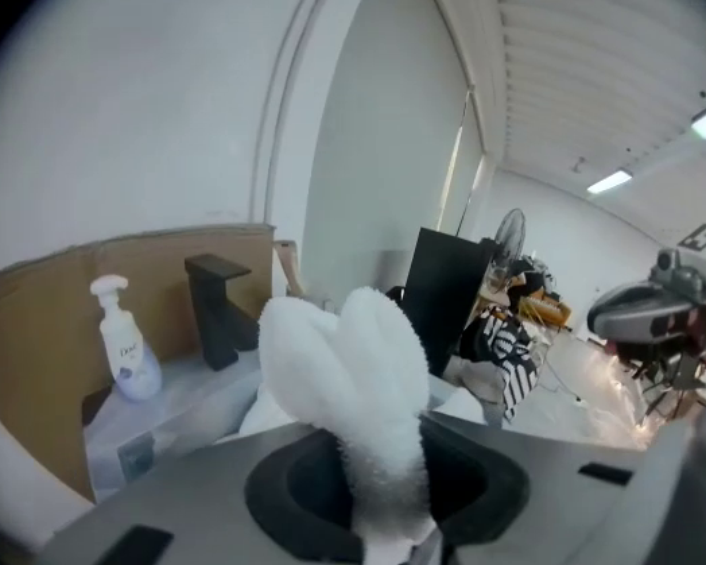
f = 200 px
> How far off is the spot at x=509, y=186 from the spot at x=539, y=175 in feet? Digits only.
2.2
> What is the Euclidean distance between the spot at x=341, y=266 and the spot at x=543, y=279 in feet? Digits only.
10.2
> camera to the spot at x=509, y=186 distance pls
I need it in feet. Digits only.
11.0
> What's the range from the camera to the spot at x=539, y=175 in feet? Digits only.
9.4
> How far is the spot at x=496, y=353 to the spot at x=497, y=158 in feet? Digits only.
12.3
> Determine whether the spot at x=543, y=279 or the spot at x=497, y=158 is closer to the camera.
spot at x=543, y=279
